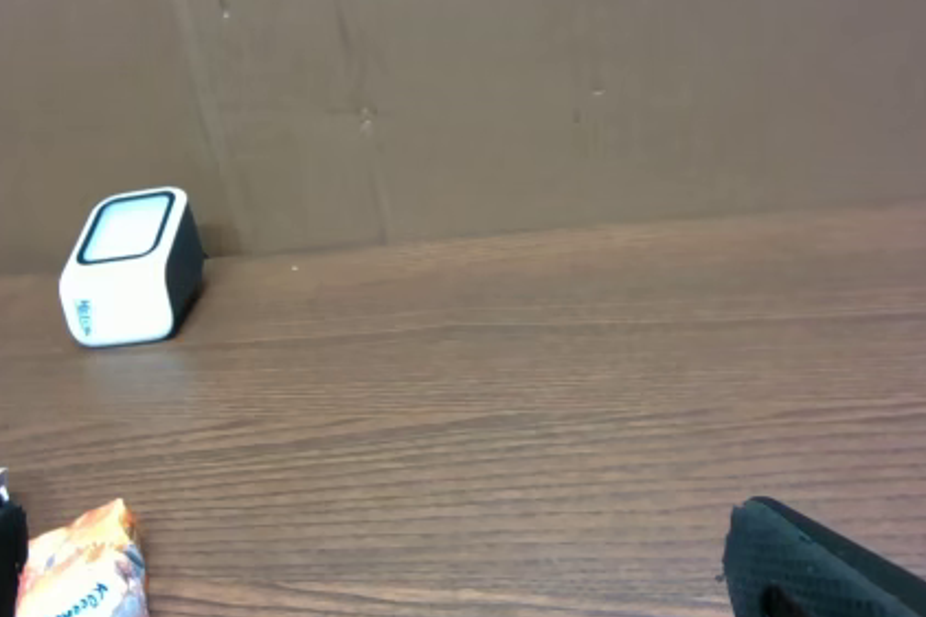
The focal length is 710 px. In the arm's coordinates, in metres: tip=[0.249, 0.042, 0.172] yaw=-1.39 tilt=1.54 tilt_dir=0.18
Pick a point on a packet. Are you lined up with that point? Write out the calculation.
Packet: at (80, 604)
Going straight down, the gripper lands: below the image
Offset right in the image ≈ -0.160 m
Offset up in the image ≈ 0.134 m
Image right, in the arm's axes = (cos(yaw), sin(yaw)) = (cos(-1.39), sin(-1.39)) = (0.180, -0.984)
Image up, in the arm's axes = (-sin(yaw), cos(yaw)) = (0.984, 0.180)
Move = offset right * image right + offset up * image up = -0.160 * (0.180, -0.984) + 0.134 * (0.984, 0.180) = (0.103, 0.182) m
Goal = tip + move = (0.249, 0.042) + (0.103, 0.182) = (0.352, 0.224) m
Distance to move = sqrt(0.103^2 + 0.182^2) = 0.209 m
Lined up (within 0.02 m)? 0.209 >= 0.02, so no
